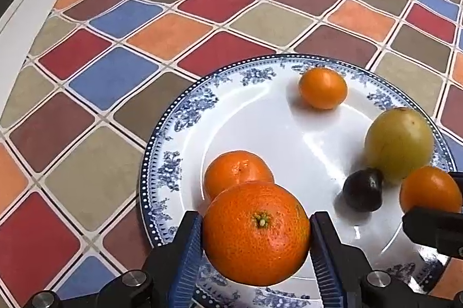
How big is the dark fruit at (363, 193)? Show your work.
Real size ≈ 2.6 cm
Endpoints: (363, 169), (363, 212)
Size in the image = 212 - 169 = 43 px
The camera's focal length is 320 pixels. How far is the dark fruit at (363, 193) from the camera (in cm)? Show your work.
Distance from the camera = focal length · real size / size in the image = 320 · 2.6 / 43 = 19.3 cm
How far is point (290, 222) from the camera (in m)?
0.106
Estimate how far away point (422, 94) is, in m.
0.262
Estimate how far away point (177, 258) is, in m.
0.087
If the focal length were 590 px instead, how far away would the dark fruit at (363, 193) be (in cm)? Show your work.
Distance from the camera = focal length · real size / size in the image = 590 · 2.6 / 43 = 35.7 cm
